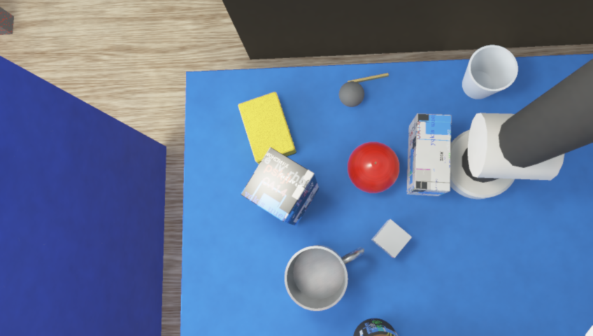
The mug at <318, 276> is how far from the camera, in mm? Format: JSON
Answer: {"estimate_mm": 757}
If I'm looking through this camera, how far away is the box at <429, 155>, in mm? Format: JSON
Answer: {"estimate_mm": 694}
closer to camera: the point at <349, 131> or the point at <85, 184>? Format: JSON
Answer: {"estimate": "point at <349, 131>"}
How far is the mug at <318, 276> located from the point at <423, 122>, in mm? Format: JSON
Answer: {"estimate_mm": 296}
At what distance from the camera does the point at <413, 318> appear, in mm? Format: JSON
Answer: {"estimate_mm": 740}
